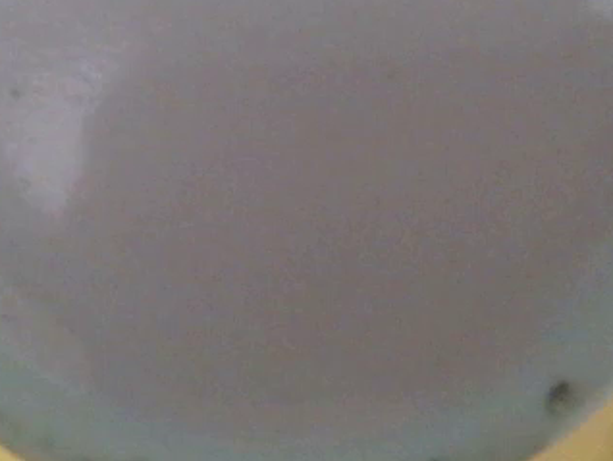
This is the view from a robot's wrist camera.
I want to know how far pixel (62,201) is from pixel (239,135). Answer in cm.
1.4 centimeters
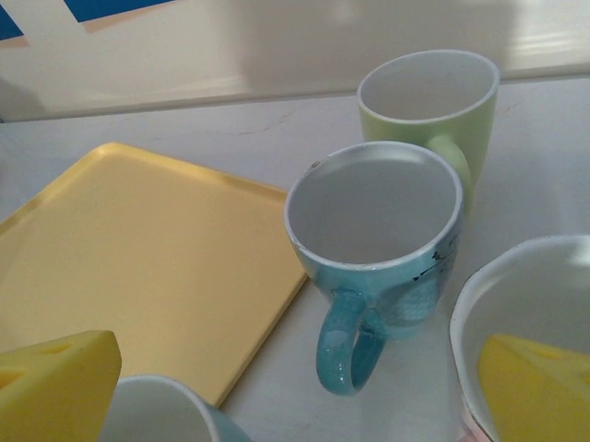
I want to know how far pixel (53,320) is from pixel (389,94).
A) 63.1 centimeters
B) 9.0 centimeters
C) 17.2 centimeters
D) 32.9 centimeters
D) 32.9 centimeters
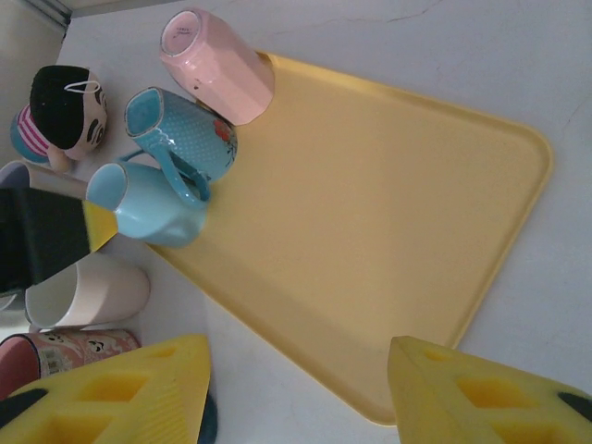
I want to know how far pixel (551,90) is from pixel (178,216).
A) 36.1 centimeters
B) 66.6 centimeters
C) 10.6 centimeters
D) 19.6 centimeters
A) 36.1 centimeters
